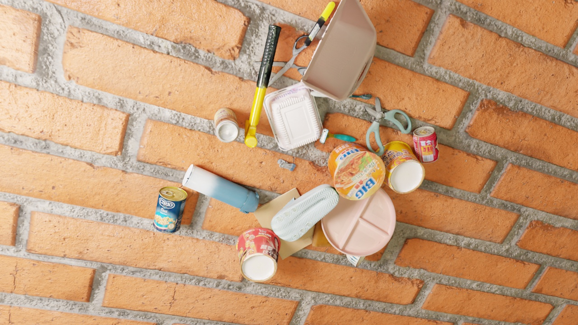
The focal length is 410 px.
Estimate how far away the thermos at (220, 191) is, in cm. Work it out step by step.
Opposite edges: (185, 173), (257, 206)
True size across the view ~ 22.1 cm
Size in pixels = sqrt((257 - 185)**2 + (206 - 173)**2) = 79 px
Depth = focal length * true size / size in pixels = 410 * 22.1 / 79 = 114.7 cm
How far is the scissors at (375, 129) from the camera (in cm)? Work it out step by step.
Opposite edges: (378, 97), (378, 155)
True size across the view ~ 16.7 cm
Size in pixels = 155 - 97 = 58 px
Depth = focal length * true size / size in pixels = 410 * 16.7 / 58 = 118.1 cm
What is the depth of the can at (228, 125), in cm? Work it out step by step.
Opposite edges: (226, 108), (226, 142)
True size across the view ~ 8.8 cm
Size in pixels = 142 - 108 = 34 px
Depth = focal length * true size / size in pixels = 410 * 8.8 / 34 = 106.1 cm
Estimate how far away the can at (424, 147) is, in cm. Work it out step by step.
Opposite edges: (423, 126), (428, 163)
True size across the view ~ 11.0 cm
Size in pixels = sqrt((428 - 423)**2 + (163 - 126)**2) = 37 px
Depth = focal length * true size / size in pixels = 410 * 11.0 / 37 = 121.9 cm
